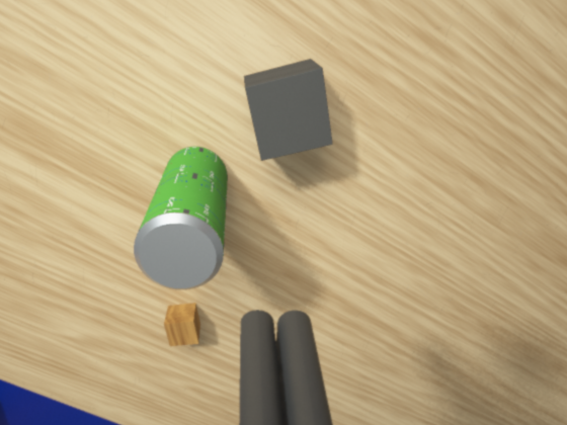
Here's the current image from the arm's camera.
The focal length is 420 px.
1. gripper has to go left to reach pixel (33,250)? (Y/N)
Y
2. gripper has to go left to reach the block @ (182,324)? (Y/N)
Y
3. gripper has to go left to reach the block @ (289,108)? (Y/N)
N
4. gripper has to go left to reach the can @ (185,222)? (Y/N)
Y
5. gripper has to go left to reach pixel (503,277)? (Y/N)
N
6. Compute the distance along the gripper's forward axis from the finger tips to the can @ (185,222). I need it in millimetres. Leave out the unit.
111
